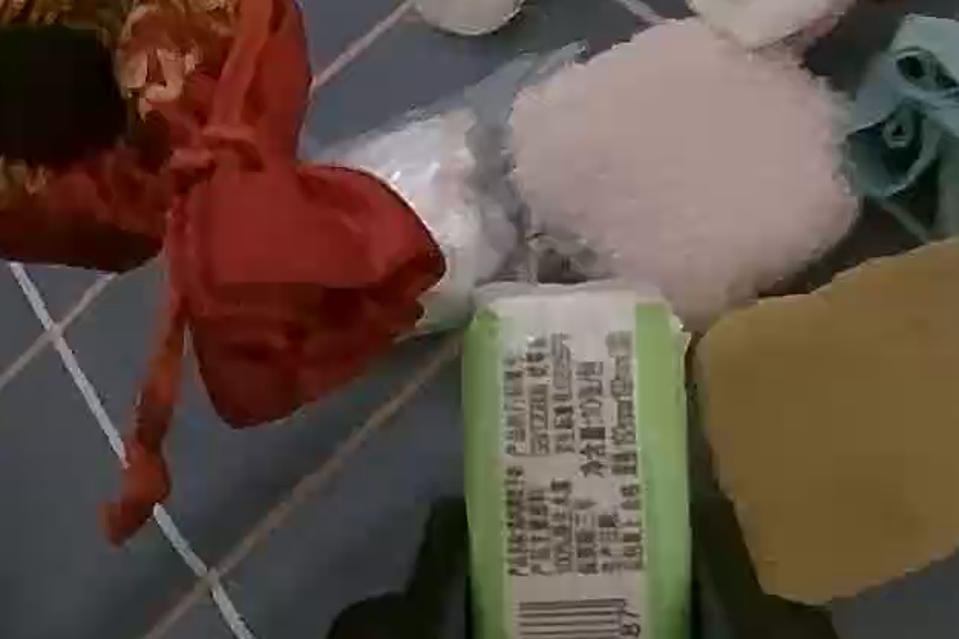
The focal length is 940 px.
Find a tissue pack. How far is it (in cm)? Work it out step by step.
Position in the image: (578, 561)
Edges: (469, 580), (692, 572)
Span in the image = √((692 - 469)² + (580 - 572)²) = 223 px
Actual span ≈ 2.5 cm
Depth = focal length × actual span / span in the image = 940 × 2.5 / 223 = 10.5 cm
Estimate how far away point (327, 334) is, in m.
0.113
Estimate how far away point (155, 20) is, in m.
0.123
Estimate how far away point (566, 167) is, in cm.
20.7
